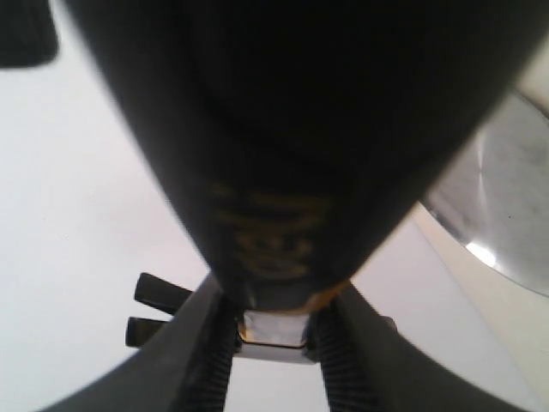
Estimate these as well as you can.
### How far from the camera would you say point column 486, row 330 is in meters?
approximately 0.651 m

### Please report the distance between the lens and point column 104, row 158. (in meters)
approximately 0.596 m

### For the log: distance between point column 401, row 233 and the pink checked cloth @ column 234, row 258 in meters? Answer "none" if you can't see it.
none

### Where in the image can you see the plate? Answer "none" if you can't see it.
column 506, row 197

